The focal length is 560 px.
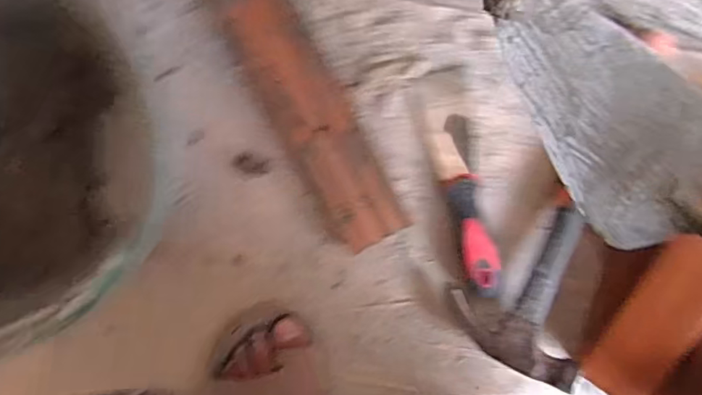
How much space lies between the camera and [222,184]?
0.516m

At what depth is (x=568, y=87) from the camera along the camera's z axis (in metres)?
0.272

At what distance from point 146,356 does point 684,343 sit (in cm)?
47.2

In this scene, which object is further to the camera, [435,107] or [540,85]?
[435,107]

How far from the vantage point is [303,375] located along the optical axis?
19.43 inches

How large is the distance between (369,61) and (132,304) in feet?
0.990

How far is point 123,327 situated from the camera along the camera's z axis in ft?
1.738

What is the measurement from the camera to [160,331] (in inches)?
21.54

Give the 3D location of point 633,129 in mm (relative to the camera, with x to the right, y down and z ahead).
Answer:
(144, -35, 274)

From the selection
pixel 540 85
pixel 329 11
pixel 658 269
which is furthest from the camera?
pixel 329 11

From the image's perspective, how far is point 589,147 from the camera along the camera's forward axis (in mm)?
275

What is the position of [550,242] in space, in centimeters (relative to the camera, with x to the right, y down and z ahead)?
(17.4, 3.9, 46.9)

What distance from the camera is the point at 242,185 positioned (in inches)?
20.29

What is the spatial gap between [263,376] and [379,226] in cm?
16.5

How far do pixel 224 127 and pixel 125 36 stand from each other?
10.5cm

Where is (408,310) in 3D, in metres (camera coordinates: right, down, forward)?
(0.054, 0.104, 0.508)

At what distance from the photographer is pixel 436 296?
49.9 centimetres

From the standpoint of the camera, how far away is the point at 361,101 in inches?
19.37

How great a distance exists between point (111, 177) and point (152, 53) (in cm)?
18.0

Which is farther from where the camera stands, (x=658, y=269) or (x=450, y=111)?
(x=450, y=111)

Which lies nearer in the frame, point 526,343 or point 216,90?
point 526,343

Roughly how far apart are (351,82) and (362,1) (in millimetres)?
69

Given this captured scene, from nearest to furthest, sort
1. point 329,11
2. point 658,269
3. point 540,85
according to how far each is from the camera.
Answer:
point 540,85
point 658,269
point 329,11
